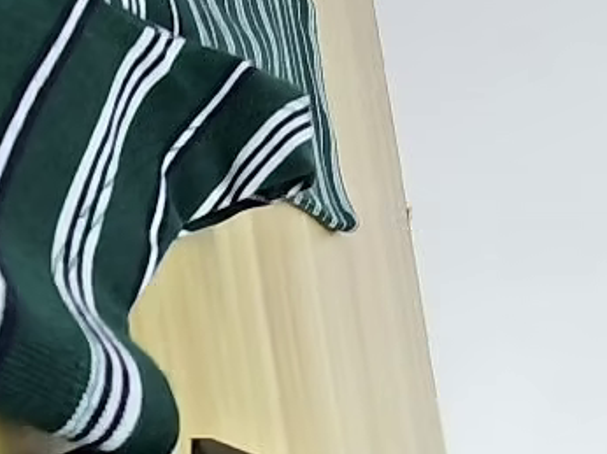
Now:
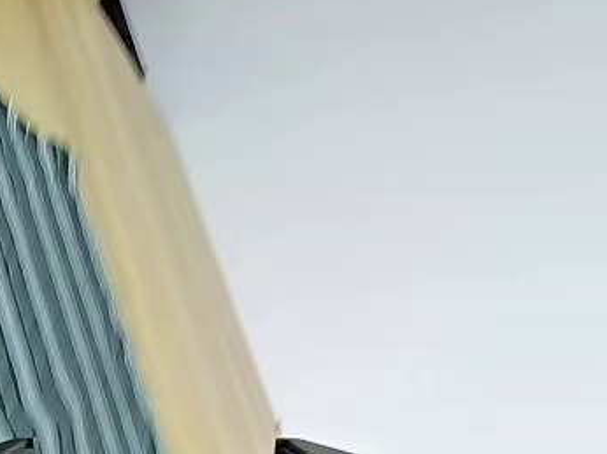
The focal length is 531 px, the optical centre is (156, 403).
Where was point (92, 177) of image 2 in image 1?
out of view
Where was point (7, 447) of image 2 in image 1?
on the gripper
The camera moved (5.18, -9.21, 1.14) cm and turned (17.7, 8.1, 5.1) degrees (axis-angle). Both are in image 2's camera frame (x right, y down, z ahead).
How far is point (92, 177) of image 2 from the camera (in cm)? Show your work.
Match in image 1: out of view, so can't triangulate
Estimated depth ≈ 44.7 cm
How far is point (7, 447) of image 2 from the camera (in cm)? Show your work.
Match in image 1: it moves with the camera, so can't triangulate
Estimated depth ≈ 9.2 cm
